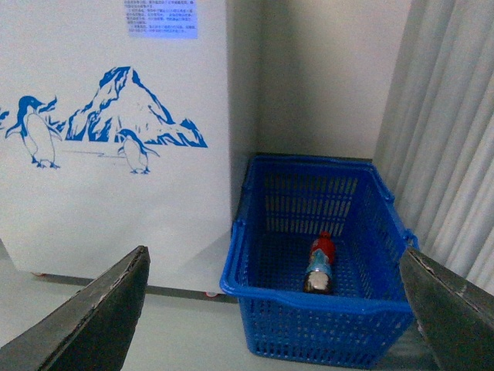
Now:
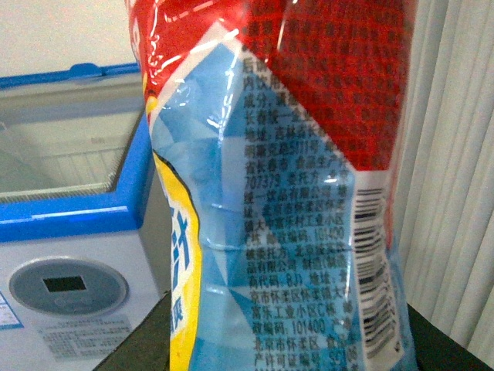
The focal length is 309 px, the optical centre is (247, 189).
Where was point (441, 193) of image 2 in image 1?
out of view
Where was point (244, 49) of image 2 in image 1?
out of view
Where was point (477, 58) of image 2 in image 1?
out of view
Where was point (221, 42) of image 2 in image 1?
out of view
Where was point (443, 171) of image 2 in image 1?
out of view
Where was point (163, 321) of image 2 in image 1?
on the gripper
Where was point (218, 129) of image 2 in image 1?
out of view
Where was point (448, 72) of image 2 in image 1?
out of view
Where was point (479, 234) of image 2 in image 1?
out of view
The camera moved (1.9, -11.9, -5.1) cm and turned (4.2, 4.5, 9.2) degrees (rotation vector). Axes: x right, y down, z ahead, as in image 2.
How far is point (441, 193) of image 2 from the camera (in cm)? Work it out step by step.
In image 1: out of view, so can't triangulate
Depth ~ 46.3 cm
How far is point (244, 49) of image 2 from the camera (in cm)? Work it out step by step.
In image 1: out of view, so can't triangulate
Depth ~ 5.5 cm
